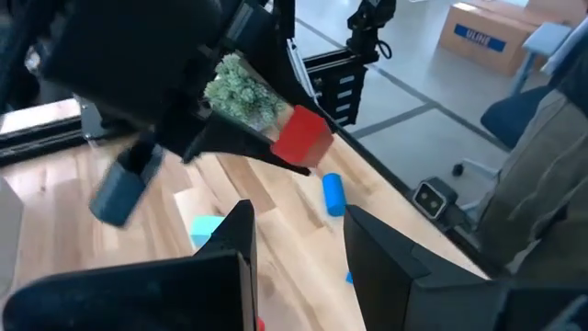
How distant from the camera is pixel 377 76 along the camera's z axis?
8.498 ft

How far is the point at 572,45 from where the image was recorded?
1133mm

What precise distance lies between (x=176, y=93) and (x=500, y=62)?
3.40m

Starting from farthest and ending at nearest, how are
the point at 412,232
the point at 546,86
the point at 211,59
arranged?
1. the point at 546,86
2. the point at 412,232
3. the point at 211,59

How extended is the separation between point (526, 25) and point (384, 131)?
1.86 meters

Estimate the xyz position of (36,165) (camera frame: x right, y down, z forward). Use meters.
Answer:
(-0.455, -0.006, 0.516)

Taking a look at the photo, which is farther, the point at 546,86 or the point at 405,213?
the point at 546,86

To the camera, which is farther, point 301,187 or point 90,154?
point 90,154

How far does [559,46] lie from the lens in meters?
1.03

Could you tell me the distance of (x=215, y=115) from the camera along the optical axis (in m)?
0.16

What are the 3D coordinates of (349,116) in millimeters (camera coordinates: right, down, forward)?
(162, -156, 898)

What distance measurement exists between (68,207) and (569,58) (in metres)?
1.66

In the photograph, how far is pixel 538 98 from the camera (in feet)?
4.02

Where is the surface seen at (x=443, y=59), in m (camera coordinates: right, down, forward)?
(1.432, -1.058, 2.871)

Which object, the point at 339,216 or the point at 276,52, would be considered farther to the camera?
the point at 339,216

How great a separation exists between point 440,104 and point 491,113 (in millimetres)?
1162

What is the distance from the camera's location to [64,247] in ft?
1.32

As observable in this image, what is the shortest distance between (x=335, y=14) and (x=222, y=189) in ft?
11.56

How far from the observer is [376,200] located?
46.9 centimetres

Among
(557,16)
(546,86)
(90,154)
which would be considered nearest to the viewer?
(90,154)

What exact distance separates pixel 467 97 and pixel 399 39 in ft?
4.01

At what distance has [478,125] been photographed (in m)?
2.09

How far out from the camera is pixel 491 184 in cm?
162.2
